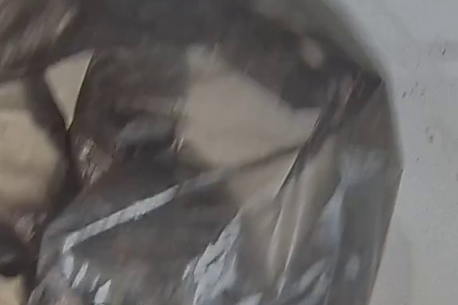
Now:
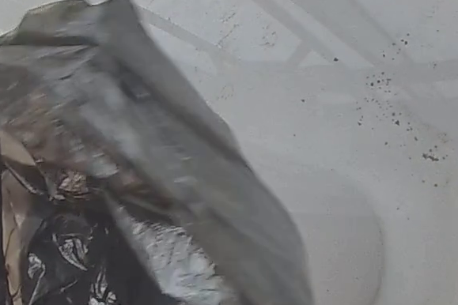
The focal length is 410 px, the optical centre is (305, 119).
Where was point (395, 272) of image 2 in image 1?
[420, 295]
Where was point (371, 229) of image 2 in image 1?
[396, 250]
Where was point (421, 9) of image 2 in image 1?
out of view
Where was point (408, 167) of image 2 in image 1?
[440, 188]
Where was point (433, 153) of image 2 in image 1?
out of view
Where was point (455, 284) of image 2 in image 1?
out of view
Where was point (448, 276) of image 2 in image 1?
out of view
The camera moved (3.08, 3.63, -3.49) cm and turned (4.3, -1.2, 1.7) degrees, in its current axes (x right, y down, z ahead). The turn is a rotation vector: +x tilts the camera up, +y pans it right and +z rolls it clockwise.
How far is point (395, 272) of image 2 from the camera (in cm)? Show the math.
In image 1: (420, 295)
Lens distortion: too large to triangulate
Depth by eye ≈ 35.6 cm
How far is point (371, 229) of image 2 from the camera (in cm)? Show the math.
In image 1: (396, 250)
Lens distortion: small
Corrected for the turn = (396, 250) rotated by (-4.3, 1.2, -1.7) degrees = (412, 283)
Parallax in y = 283 - 229 = 54 px
Pixels from centre = 283 - 119 = 164 px
Depth = (focal length · move down - pixels from centre · move ahead) / parallax = (410 · 3.63 - 164 · (-3.49)) / 54 = (1488.3 - (-572.36)) / 54 = 2060.66 / 54 = 38.2 cm
